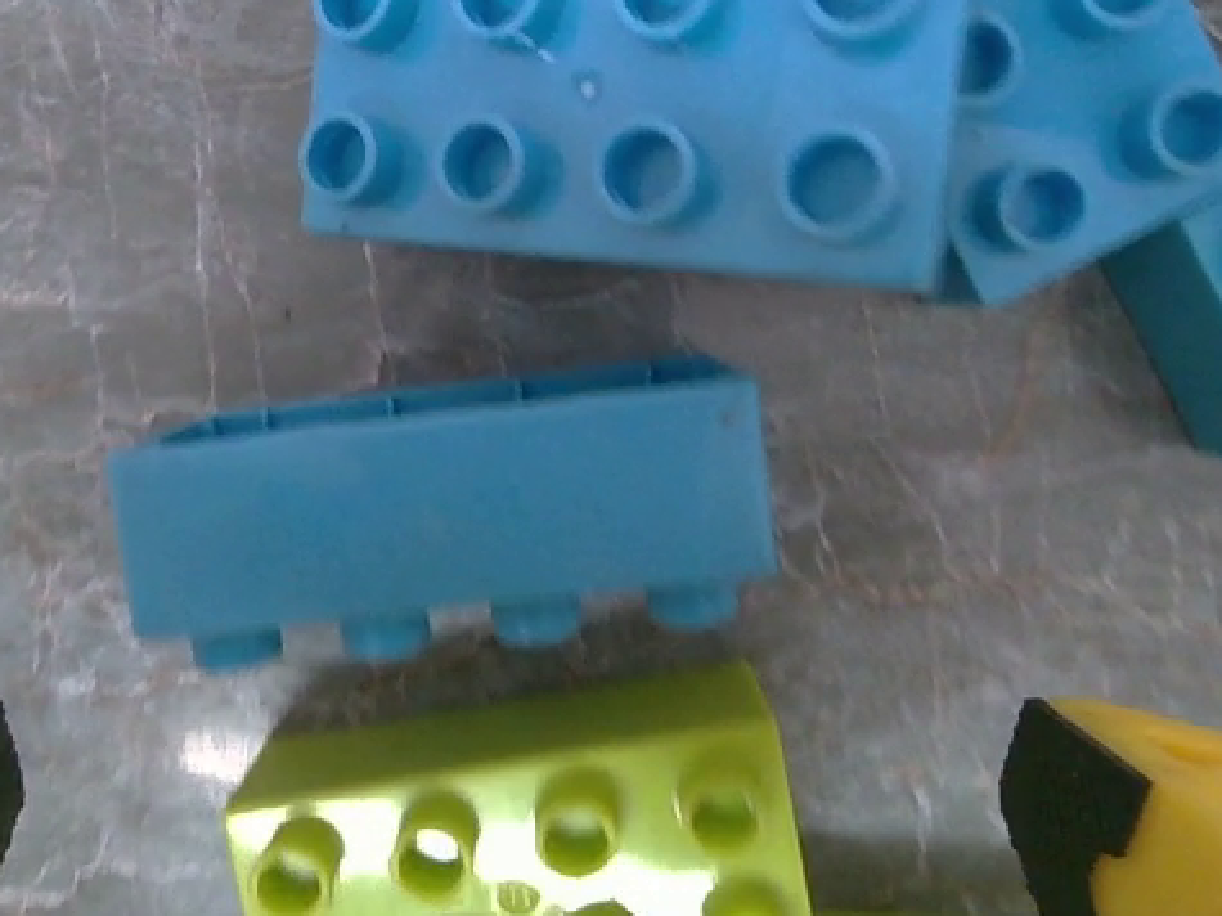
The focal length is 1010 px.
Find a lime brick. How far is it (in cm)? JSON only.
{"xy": [520, 852], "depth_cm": 11.1}
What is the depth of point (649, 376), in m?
0.12
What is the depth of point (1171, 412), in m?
0.12
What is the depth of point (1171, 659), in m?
0.12
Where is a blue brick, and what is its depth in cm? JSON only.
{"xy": [443, 518], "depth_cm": 9.7}
